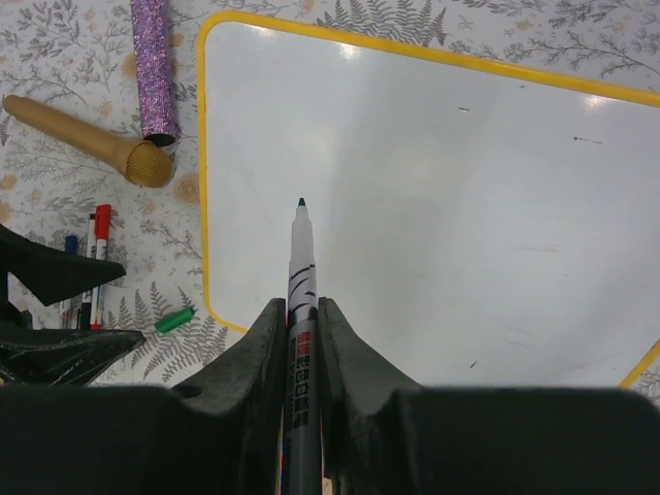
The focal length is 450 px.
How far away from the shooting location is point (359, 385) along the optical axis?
7.8 centimetres

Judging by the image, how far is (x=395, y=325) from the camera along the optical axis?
0.370 metres

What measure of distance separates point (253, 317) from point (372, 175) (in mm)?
189

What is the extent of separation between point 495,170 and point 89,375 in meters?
0.327

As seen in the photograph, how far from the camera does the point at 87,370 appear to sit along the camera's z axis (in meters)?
0.329

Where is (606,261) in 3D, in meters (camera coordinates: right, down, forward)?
(0.173, 0.009, 0.289)

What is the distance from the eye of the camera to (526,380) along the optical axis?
0.360 m

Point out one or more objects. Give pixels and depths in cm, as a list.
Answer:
- gold microphone (85,139): 47.8 cm
- marker (301,258): 15.4 cm
- purple glitter microphone (153,67): 48.6 cm

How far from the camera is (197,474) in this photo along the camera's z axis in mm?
43

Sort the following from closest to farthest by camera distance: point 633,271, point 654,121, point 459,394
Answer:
point 459,394 → point 654,121 → point 633,271

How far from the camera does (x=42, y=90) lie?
536 millimetres

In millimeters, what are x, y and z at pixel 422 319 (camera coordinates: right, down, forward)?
(72, 57, 358)

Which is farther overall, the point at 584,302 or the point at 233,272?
the point at 233,272

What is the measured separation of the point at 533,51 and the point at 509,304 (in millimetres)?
315

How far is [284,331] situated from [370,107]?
7.75 inches

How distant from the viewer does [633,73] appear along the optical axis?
18.81 inches

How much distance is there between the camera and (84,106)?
52.5 cm

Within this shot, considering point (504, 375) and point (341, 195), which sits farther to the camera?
point (504, 375)
